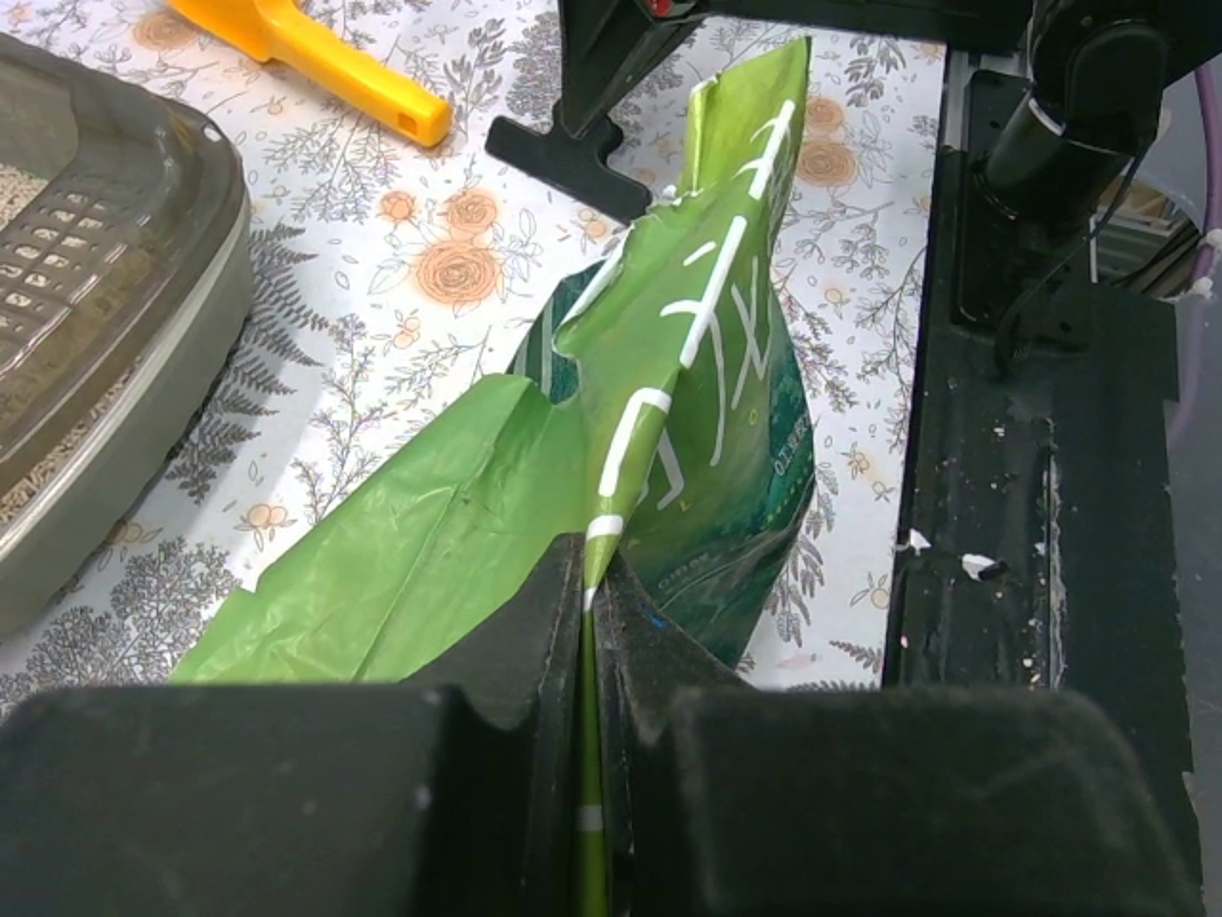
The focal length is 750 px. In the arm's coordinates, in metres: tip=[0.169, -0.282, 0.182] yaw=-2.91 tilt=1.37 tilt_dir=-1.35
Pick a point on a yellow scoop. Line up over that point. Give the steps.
Yellow scoop: pixel (264, 29)
Where the gripper would land: (589, 556)
Error right in the image ≈ -0.181 m
Error up in the image ≈ 0.354 m
Image right, in the arm's axes = (cos(yaw), sin(yaw)) = (cos(-2.91), sin(-2.91)) = (-0.973, -0.230)
Image up, in the arm's axes = (-sin(yaw), cos(yaw)) = (0.230, -0.973)
Move = error right · image right + error up · image up = -0.181 · (-0.973, -0.230) + 0.354 · (0.230, -0.973) = (0.258, -0.303) m
Goal = tip + move = (0.169, -0.282) + (0.258, -0.303) = (0.427, -0.585) m
Length of the move = √(0.258² + (-0.303)²) = 0.398 m
Lined up before the move (within 0.02 m)? 0.398 ≥ 0.02, so no
